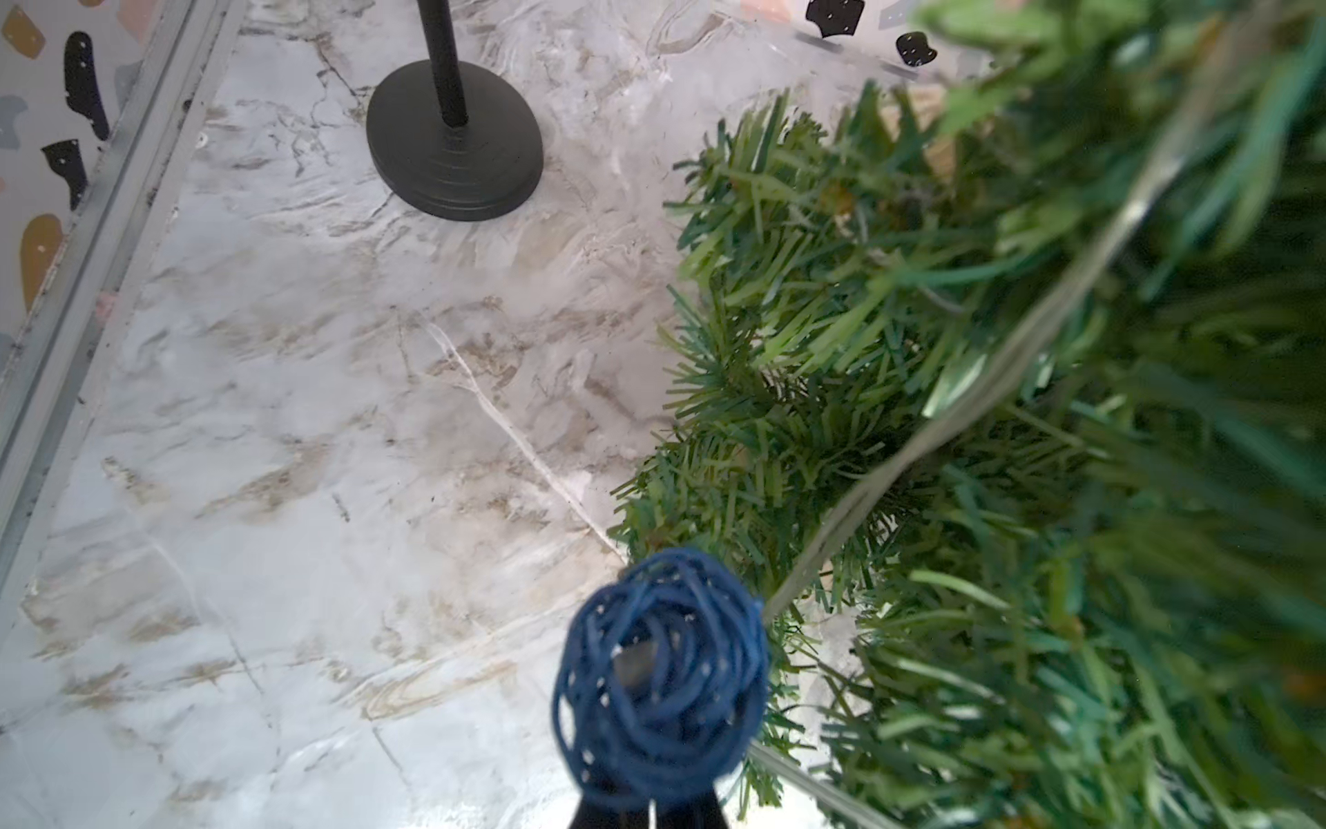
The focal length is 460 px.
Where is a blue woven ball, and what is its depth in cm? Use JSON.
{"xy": [660, 738], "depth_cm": 6.9}
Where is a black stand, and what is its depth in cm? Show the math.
Pixel: (453, 128)
Endpoints: (398, 68), (508, 210)
Size in pixels = √((508 − 398)² + (210 − 68)²) = 180 px
True size ≈ 11.6 cm
Depth = focal length × true size / size in pixels = 460 × 11.6 / 180 = 29.6 cm
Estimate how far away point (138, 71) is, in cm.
29.5
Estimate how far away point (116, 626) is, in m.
0.23
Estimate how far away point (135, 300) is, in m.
0.26
